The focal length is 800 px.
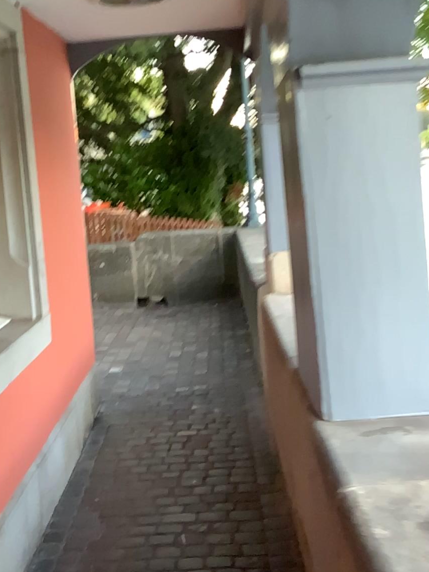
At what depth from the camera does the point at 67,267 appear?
13.7ft

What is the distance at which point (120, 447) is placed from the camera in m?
4.05

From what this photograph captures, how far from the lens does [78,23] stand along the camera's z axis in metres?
4.12

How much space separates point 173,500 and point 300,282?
4.48ft

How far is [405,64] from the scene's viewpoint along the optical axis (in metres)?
2.00

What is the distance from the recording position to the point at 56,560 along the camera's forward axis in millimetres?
2937

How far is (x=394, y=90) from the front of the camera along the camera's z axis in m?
2.01

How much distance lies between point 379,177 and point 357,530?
2.97 ft

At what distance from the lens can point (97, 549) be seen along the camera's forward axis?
3015 mm

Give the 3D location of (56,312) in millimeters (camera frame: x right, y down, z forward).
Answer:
(-766, 128, 3851)

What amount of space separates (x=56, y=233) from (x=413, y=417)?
234 centimetres

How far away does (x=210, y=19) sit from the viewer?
13.8 feet

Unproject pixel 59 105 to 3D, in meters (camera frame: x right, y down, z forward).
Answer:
(-0.80, -0.93, 4.05)

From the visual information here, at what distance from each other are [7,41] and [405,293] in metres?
2.06

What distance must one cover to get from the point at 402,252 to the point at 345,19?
24.1 inches

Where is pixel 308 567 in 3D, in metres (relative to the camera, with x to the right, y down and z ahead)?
(0.29, 0.88, 2.63)

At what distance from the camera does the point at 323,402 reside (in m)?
2.25
